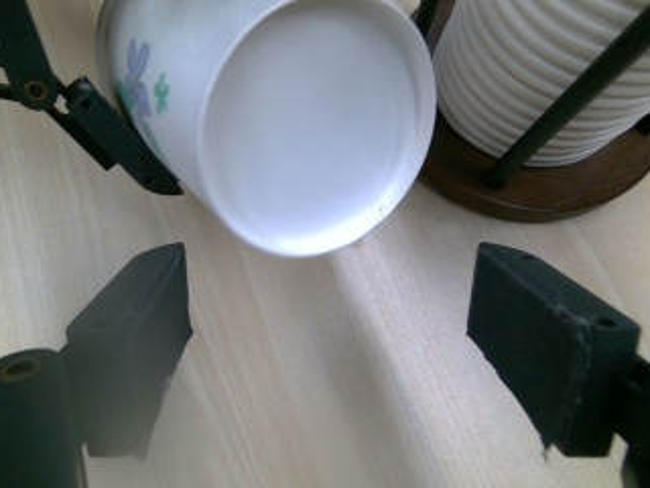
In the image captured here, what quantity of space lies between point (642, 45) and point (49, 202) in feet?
0.611

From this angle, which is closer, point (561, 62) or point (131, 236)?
point (561, 62)

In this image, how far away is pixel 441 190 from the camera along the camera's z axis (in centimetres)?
16.9

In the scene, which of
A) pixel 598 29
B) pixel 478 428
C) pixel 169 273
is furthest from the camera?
pixel 478 428

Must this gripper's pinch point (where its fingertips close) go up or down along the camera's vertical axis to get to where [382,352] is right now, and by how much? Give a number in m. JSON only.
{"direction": "down", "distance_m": 0.032}

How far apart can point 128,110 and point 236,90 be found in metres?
0.055

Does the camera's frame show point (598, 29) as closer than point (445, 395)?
Yes

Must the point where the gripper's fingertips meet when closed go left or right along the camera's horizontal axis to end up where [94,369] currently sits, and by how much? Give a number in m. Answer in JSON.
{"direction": "left", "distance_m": 0.035}

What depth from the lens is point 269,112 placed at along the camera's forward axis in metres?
0.081

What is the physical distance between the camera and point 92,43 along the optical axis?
182mm

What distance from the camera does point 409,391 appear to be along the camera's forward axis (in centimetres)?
15.3

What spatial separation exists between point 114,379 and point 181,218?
0.108 meters

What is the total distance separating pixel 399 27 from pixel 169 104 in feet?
0.153

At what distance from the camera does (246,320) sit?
6.17 inches

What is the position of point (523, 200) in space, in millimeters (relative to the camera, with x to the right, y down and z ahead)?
(70, -15, 161)

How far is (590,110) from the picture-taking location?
13.2 centimetres

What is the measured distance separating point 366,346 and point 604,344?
0.317 feet

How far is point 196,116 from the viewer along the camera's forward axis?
0.076 meters

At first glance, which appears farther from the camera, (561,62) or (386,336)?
(386,336)

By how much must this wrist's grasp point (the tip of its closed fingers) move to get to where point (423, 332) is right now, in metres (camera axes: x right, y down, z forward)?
(0.034, 0.025, 0.046)

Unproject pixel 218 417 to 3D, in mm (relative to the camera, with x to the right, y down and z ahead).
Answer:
(-36, 59, 147)

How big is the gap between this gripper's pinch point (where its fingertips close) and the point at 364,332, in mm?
53

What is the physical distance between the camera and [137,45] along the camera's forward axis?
101mm

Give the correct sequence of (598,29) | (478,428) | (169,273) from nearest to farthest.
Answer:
(169,273), (598,29), (478,428)

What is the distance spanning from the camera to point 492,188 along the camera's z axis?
16.0 centimetres

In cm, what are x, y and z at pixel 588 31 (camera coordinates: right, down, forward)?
(6.2, -5.0, 10.8)

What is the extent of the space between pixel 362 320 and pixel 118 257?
93 mm
